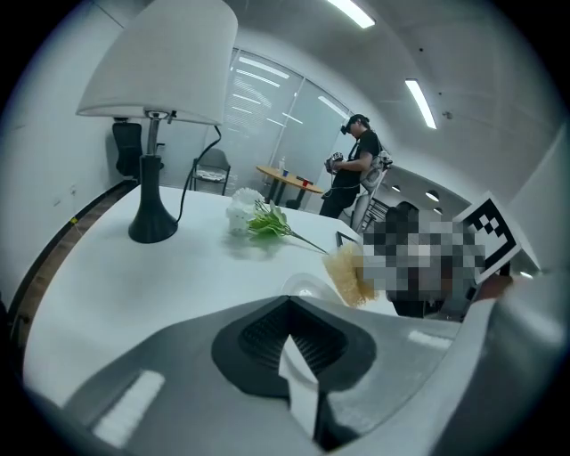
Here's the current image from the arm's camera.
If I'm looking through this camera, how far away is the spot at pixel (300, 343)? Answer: 0.08 m
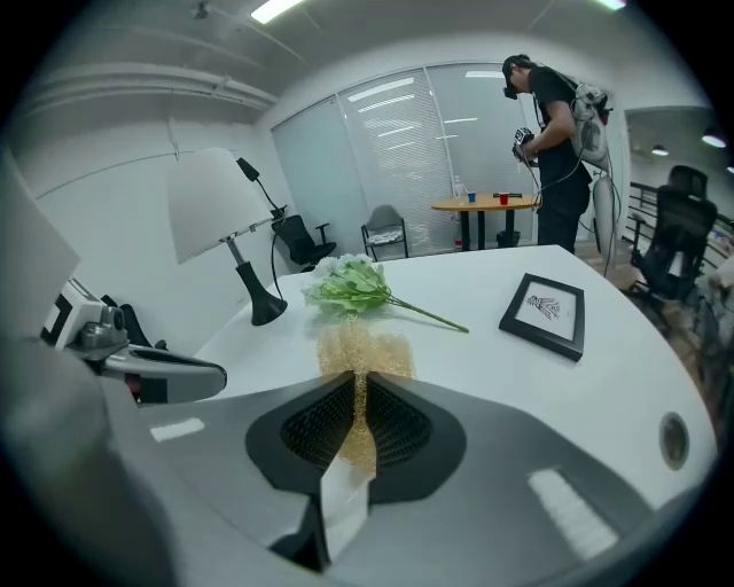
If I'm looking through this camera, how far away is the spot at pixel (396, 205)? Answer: 1.98 m
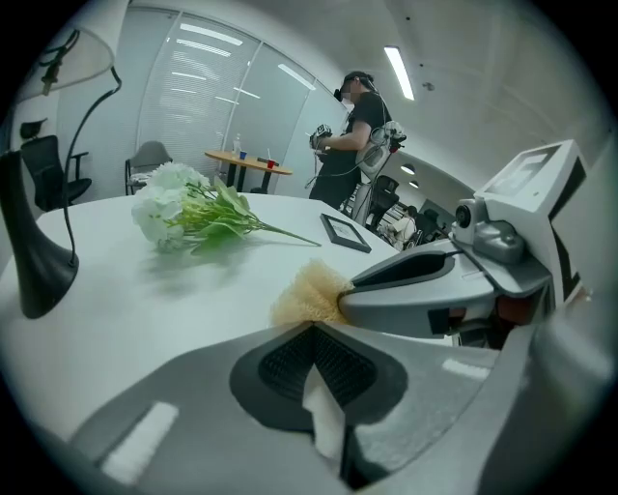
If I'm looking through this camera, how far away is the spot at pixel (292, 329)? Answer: 0.09 m
